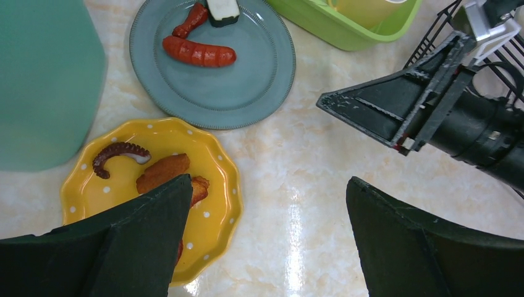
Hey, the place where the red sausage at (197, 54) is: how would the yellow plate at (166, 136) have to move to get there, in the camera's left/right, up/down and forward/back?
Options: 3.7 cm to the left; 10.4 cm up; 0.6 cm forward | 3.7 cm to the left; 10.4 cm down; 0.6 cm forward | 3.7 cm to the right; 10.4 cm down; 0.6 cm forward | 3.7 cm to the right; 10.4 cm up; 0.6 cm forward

3.7 cm to the right; 10.4 cm up; 0.6 cm forward

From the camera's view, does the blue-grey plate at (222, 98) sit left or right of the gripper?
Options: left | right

left

